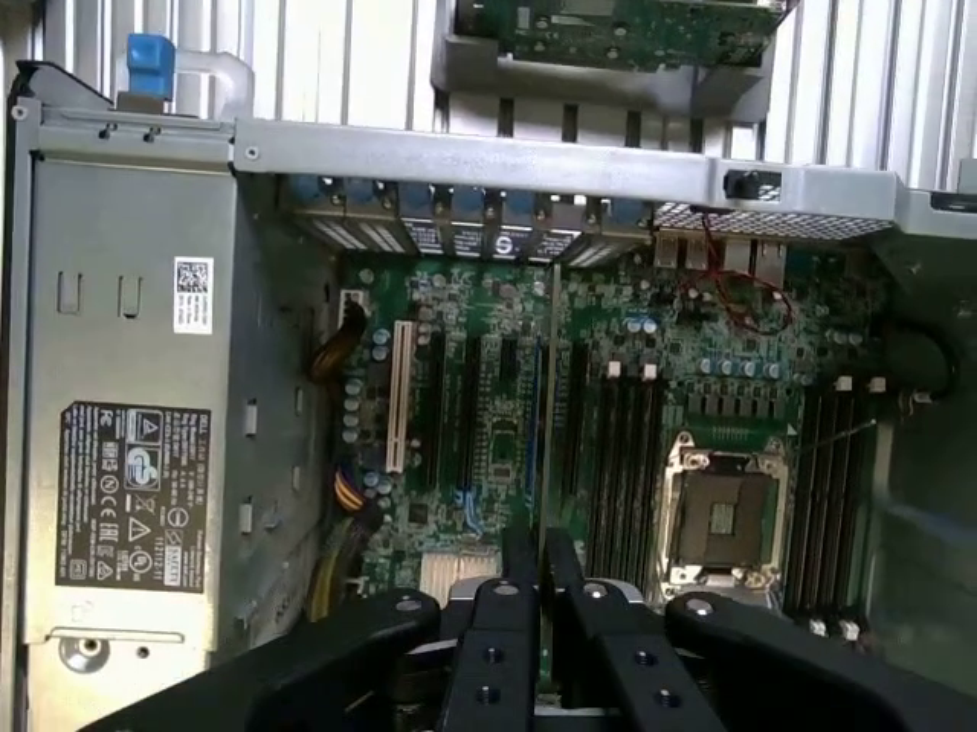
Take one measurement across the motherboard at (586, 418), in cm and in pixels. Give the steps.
Actual size ≈ 27.6 cm
Endpoints: (341, 415), (803, 421)
Apparent size = √((803 − 341)² + (421 − 415)²) = 462 px
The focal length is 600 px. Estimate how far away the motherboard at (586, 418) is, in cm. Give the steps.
Distance = focal length × actual size ÷ apparent size = 600 × 27.6 ÷ 462 = 35.8 cm
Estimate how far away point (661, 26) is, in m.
0.304
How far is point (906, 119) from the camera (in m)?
0.377
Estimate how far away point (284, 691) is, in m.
0.079
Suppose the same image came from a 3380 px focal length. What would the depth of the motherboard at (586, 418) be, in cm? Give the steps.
Distance = focal length × actual size ÷ apparent size = 3380 × 27.6 ÷ 462 = 201.9 cm
